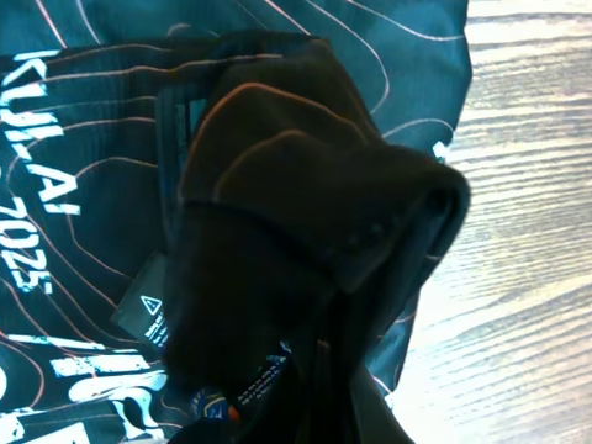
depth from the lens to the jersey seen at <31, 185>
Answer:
About 0.136 m.
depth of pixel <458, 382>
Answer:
About 0.214 m.
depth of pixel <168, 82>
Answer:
About 0.130 m.
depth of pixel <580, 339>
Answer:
About 0.210 m.
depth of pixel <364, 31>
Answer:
About 0.132 m.
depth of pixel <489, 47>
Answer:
About 0.150 m.
